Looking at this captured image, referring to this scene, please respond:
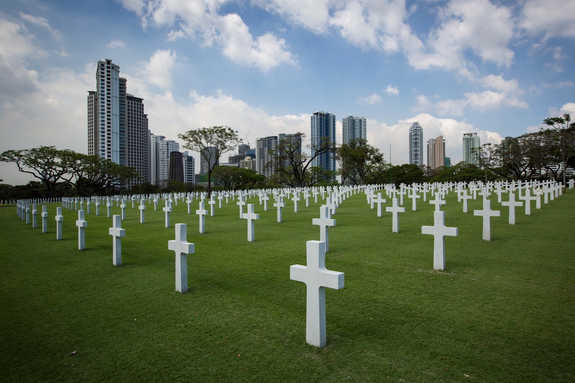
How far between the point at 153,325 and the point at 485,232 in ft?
23.4

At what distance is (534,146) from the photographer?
40469mm

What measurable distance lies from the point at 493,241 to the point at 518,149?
1693 inches

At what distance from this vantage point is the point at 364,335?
129 inches

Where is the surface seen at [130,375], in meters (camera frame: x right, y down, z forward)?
(-1.30, 1.53, 2.78)

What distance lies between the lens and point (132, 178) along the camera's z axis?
185ft

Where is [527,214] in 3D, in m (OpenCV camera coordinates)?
(8.07, 0.77, 11.25)

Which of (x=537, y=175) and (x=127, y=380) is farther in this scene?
(x=537, y=175)

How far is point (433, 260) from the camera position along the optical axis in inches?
236

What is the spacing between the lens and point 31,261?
7.18 m

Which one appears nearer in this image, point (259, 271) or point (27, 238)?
point (259, 271)

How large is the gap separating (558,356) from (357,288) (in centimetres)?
223

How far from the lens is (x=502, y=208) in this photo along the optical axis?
44.0 ft

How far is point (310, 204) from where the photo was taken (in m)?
19.8

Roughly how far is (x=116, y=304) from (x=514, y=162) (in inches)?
2060

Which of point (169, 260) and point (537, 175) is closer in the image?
point (169, 260)

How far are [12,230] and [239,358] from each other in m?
14.5

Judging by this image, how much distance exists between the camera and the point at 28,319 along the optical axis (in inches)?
158

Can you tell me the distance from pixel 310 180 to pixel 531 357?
56.7 m

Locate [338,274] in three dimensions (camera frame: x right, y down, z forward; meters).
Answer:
(0.45, 0.73, 2.94)

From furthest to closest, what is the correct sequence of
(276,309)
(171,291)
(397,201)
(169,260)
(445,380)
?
(397,201)
(169,260)
(171,291)
(276,309)
(445,380)

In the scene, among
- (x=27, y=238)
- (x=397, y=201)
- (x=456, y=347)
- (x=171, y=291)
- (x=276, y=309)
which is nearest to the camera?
(x=456, y=347)

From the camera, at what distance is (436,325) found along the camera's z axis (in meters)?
3.44
